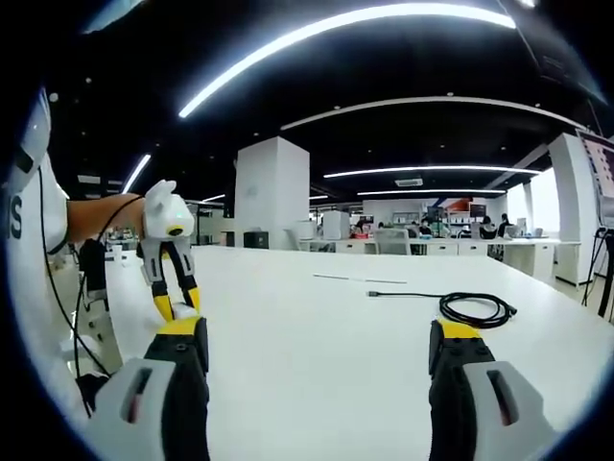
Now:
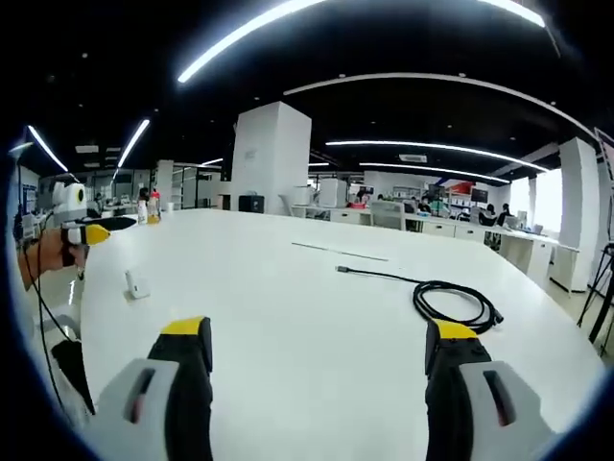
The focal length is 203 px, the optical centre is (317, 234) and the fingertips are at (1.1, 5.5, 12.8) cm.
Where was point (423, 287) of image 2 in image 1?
[445, 300]
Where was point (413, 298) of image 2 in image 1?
[440, 309]
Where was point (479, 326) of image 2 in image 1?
[497, 320]
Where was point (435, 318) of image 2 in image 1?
[462, 320]
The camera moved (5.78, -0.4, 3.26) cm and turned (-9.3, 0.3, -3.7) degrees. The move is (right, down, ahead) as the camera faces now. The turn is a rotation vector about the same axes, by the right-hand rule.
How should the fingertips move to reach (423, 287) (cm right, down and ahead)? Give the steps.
Same point in image 1: (445, 300)
Lens distortion: too large to triangulate
Depth by eye ≈ 31.4 cm
Right of the camera ≈ 18.6 cm
Down from the camera ≈ 9.3 cm
Offset = (right, down, depth) − fingertips = (18.6, 9.3, 31.4) − (1.1, 5.5, 12.8) = (17.5, 3.8, 18.6) cm
Between the fingers? no
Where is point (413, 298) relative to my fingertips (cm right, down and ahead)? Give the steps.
Same point in image 1: (440, 309)
Lens distortion: too large to triangulate
Depth by eye ≈ 27.9 cm
Right of the camera ≈ 14.7 cm
Down from the camera ≈ 9.8 cm
Offset = (right, down, depth) − fingertips = (14.7, 9.8, 27.9) − (1.1, 5.5, 12.8) = (13.6, 4.3, 15.1) cm
Between the fingers? no
